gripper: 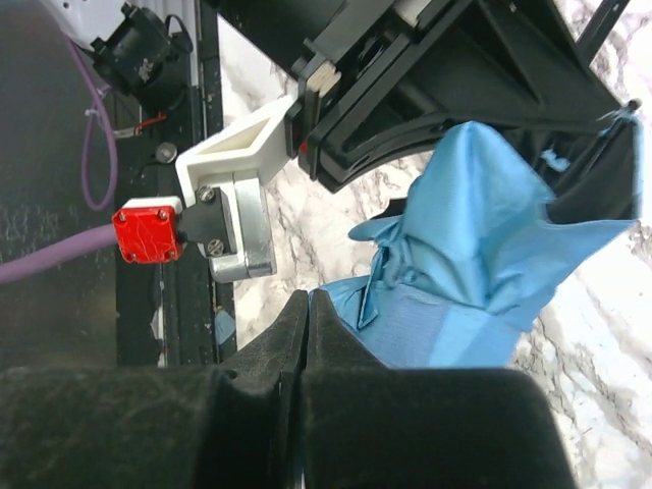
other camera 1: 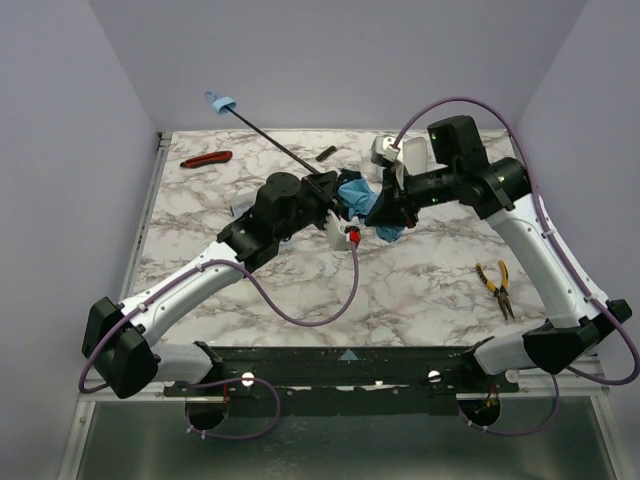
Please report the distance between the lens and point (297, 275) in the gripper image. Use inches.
19.0 in

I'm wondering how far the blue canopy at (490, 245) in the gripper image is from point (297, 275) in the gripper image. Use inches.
14.2 in

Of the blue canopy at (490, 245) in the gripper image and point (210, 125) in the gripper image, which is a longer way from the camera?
Point (210, 125) in the gripper image

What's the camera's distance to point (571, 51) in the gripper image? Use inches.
6.0 in

